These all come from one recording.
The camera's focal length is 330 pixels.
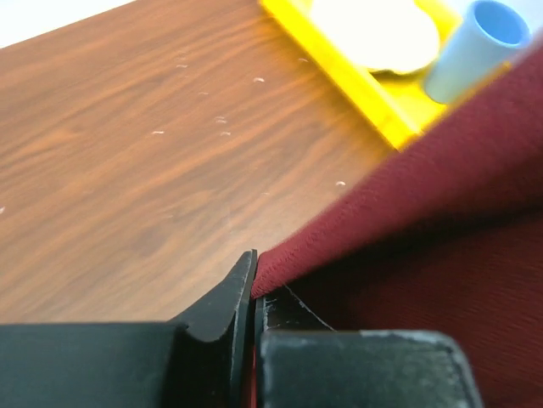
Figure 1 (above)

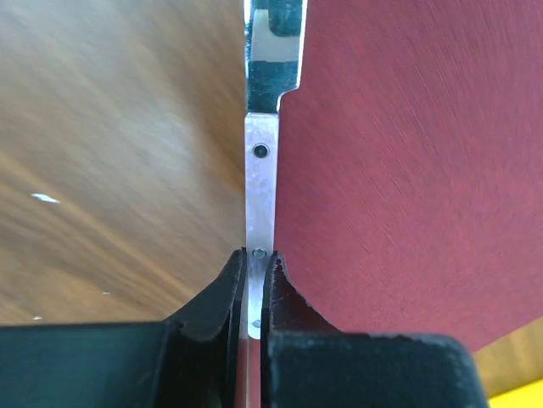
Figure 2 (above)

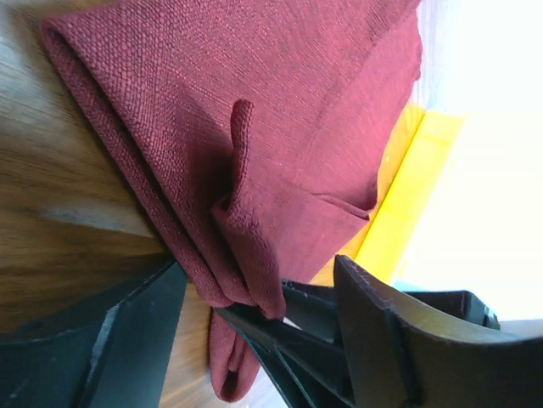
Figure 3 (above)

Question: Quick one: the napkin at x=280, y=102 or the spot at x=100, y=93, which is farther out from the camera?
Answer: The napkin at x=280, y=102

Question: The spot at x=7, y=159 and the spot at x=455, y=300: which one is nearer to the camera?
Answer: The spot at x=7, y=159

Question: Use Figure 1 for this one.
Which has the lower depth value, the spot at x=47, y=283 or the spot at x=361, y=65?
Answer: The spot at x=47, y=283

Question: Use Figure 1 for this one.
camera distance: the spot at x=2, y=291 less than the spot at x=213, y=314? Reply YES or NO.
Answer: NO

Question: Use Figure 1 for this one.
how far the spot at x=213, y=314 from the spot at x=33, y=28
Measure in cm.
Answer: About 54.3 centimetres

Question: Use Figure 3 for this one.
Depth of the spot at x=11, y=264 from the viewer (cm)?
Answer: About 9.1 centimetres

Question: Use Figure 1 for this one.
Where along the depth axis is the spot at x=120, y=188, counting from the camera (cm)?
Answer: About 38.1 centimetres

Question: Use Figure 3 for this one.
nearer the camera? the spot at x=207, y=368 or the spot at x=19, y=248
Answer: The spot at x=19, y=248

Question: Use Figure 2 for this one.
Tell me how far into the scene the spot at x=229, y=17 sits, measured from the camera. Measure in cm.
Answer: About 13.3 centimetres

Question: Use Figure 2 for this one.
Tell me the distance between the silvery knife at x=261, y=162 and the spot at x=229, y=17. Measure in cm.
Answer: About 6.4 centimetres

